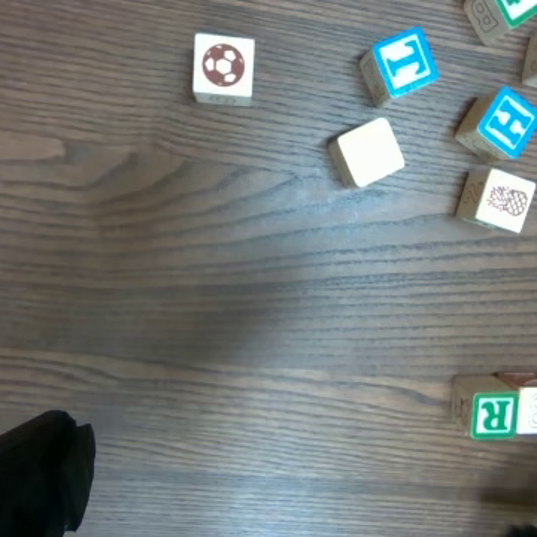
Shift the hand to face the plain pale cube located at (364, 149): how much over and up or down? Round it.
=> right by 1 inch; up by 1 inch
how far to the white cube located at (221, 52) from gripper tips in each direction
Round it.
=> left by 2 inches; up by 2 inches; forward by 8 inches
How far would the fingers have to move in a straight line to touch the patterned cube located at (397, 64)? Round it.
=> 9 inches
